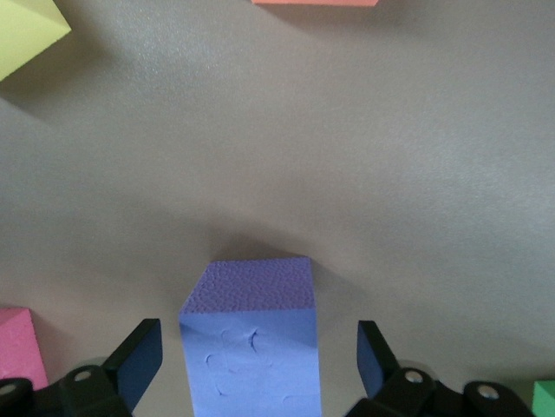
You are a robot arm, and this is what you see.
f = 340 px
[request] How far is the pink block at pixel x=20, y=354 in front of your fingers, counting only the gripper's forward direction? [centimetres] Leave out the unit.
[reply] 4.0
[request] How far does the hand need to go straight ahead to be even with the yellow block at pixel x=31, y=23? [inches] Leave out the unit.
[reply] 0.2
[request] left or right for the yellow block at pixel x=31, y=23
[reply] left
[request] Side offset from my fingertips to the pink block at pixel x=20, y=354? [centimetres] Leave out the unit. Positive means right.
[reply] -15.1
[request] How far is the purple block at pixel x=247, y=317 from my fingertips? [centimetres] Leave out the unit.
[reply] 2.7
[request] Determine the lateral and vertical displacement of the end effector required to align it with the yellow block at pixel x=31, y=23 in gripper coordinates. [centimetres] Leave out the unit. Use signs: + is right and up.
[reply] -10.6, 15.1
